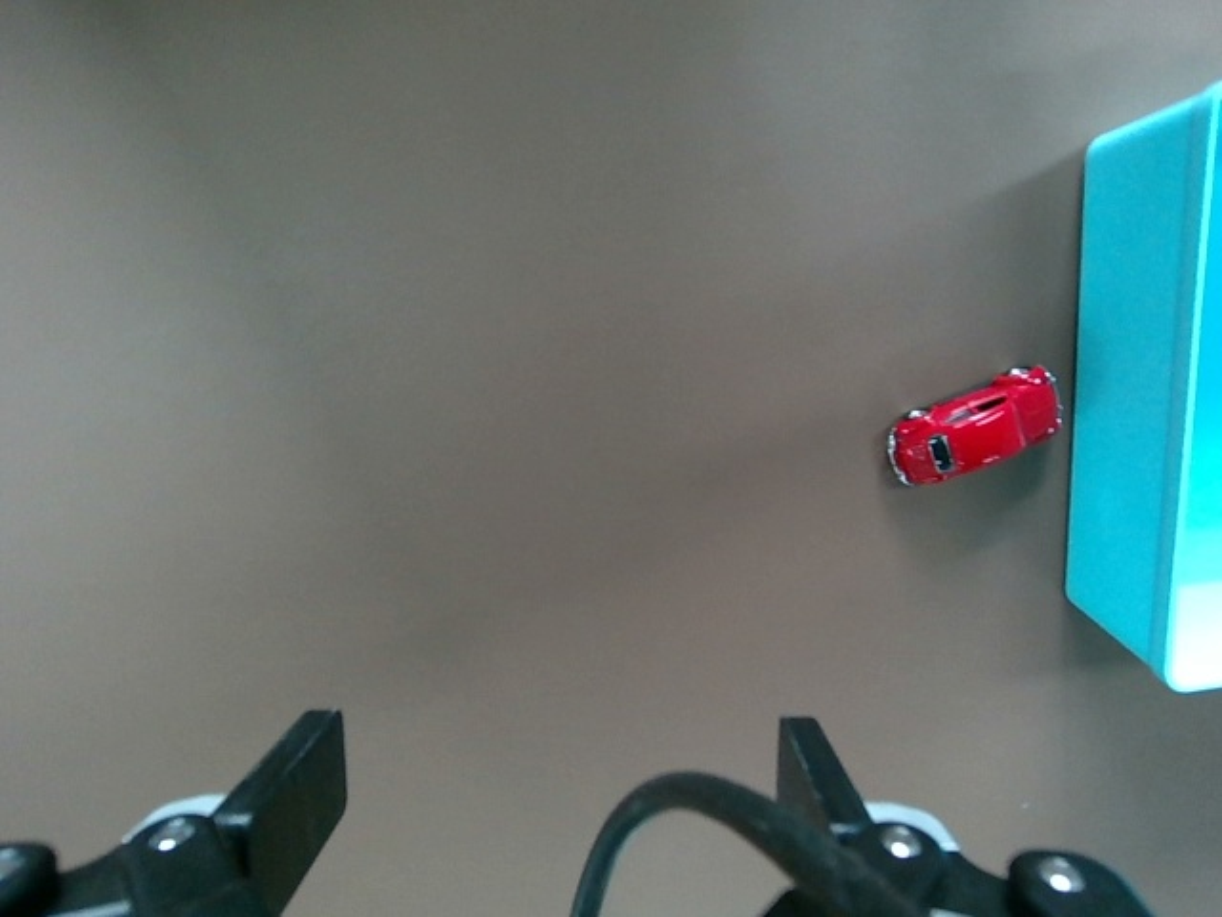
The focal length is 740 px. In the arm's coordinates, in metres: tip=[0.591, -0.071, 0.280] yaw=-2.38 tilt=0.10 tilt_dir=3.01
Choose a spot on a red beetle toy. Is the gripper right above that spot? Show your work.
Red beetle toy: at (974, 425)
Going straight down, the gripper lands at: (562, 476)
Error right in the image ≈ 0.213 m
Error up in the image ≈ 0.035 m
Image right, in the arm's axes = (cos(yaw), sin(yaw)) = (cos(-2.38), sin(-2.38)) = (-0.724, -0.690)
Image up, in the arm's axes = (-sin(yaw), cos(yaw)) = (0.690, -0.724)
Move = error right × image right + error up × image up = 0.213 × (-0.724, -0.690) + 0.035 × (0.690, -0.724) = (-0.130, -0.172) m
Goal = tip + move = (0.591, -0.071) + (-0.130, -0.172) = (0.461, -0.243) m
Distance to move = √((-0.130)² + (-0.172)²) = 0.216 m
Lined up (within 0.02 m)? 0.216 ≥ 0.02, so no
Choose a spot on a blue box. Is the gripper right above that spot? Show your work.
Blue box: at (1146, 383)
Going straight down, the gripper lands at: (562, 476)
Error right in the image ≈ 0.282 m
Error up in the image ≈ 0.057 m
Image right, in the arm's axes = (cos(yaw), sin(yaw)) = (cos(-2.38), sin(-2.38)) = (-0.724, -0.690)
Image up, in the arm's axes = (-sin(yaw), cos(yaw)) = (0.690, -0.724)
Move = error right × image right + error up × image up = 0.282 × (-0.724, -0.690) + 0.057 × (0.690, -0.724) = (-0.165, -0.236) m
Goal = tip + move = (0.591, -0.071) + (-0.165, -0.236) = (0.426, -0.307) m
Distance to move = √((-0.165)² + (-0.236)²) = 0.288 m
Lined up (within 0.02 m)? 0.288 ≥ 0.02, so no
